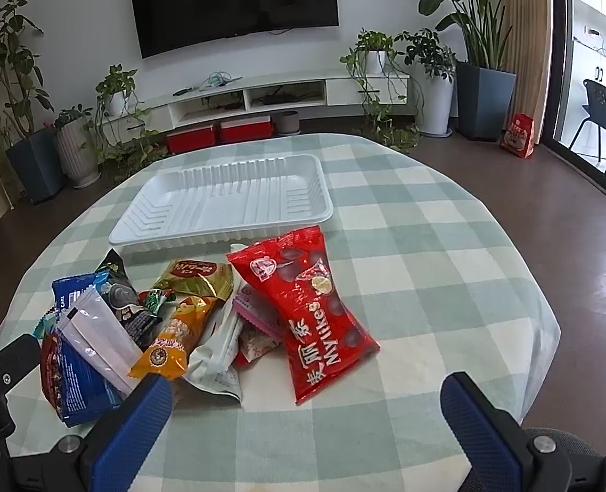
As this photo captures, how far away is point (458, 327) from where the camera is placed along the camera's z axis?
0.240 metres

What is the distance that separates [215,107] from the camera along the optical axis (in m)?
2.135

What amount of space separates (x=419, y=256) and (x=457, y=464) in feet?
0.677

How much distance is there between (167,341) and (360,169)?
0.382 meters

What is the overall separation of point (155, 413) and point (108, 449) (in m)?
0.028

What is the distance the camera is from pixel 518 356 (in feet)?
0.684

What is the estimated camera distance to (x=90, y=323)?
0.190 metres

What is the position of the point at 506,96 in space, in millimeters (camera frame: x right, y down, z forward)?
(1484, -1156, 1889)

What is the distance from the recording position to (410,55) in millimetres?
1904

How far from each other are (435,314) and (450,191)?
0.767 feet

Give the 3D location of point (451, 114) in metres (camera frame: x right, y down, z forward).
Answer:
(1.152, -1.062, 2.229)

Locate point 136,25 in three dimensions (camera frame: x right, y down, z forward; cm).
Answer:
(-111.8, -154.5, 163.7)

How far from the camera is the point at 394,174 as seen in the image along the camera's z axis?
0.464 meters

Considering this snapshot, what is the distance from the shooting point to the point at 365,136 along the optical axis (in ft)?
6.670

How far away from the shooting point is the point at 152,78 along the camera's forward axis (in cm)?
192.3

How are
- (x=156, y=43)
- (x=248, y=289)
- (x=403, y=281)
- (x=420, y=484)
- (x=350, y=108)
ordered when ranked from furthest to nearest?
1. (x=350, y=108)
2. (x=156, y=43)
3. (x=403, y=281)
4. (x=248, y=289)
5. (x=420, y=484)

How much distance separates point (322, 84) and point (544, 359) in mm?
2233

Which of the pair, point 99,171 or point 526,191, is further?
point 99,171

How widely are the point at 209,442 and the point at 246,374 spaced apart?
0.194ft

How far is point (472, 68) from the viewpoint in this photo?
1.790m

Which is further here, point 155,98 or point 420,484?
point 155,98

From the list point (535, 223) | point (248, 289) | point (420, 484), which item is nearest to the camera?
point (420, 484)

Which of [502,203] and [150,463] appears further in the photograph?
[502,203]
